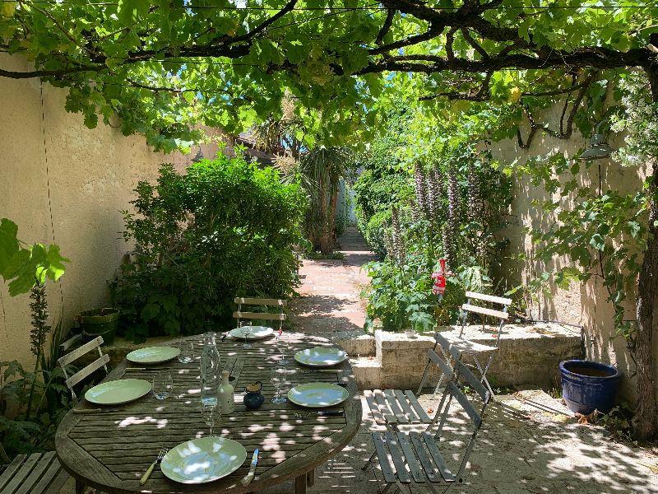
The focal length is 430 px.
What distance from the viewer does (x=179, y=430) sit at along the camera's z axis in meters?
2.05

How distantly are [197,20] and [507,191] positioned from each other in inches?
167

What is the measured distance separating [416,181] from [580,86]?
7.96ft

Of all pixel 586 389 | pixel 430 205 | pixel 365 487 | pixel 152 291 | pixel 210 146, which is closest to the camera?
pixel 365 487

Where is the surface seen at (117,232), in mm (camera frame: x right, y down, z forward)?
(-2644, -180, 5430)

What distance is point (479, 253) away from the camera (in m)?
5.45

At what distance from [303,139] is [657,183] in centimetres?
304

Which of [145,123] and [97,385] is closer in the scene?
[97,385]

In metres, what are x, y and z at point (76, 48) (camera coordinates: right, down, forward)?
(-1.66, -1.30, 2.85)

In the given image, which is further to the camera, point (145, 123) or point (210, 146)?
point (210, 146)

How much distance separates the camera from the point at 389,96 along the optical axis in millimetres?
4602

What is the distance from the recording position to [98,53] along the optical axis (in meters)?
3.10

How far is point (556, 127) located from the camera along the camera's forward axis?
4738mm

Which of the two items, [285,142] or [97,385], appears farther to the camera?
[285,142]

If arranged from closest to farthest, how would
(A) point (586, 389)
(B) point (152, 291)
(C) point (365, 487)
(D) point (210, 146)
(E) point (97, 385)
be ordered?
(E) point (97, 385) → (C) point (365, 487) → (A) point (586, 389) → (B) point (152, 291) → (D) point (210, 146)

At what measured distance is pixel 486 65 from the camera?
10.5 feet

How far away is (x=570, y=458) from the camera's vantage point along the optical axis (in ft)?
10.8

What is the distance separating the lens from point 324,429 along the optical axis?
6.69ft

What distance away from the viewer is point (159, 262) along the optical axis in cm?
515

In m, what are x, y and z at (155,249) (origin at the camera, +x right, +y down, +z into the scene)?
(-2.00, 0.02, 4.99)

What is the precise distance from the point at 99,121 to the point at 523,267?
17.7ft

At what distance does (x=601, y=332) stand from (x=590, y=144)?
178 cm

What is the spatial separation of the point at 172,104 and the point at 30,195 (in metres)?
2.08
